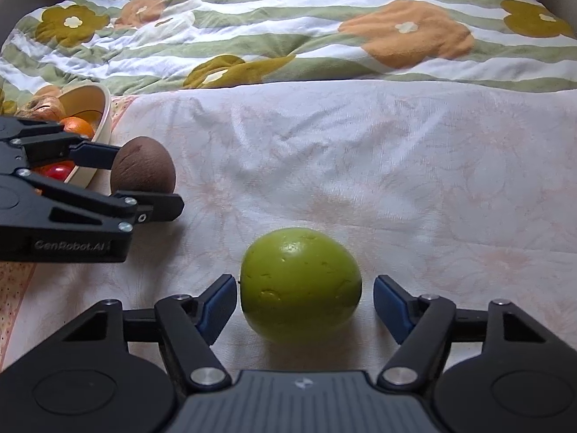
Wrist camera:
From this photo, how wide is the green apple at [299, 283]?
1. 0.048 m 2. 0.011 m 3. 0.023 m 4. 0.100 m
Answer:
1
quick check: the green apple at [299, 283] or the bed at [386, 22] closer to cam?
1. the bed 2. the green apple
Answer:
2
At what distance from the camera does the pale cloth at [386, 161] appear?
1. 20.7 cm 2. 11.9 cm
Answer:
1
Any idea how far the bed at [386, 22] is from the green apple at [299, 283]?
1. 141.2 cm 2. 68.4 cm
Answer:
2
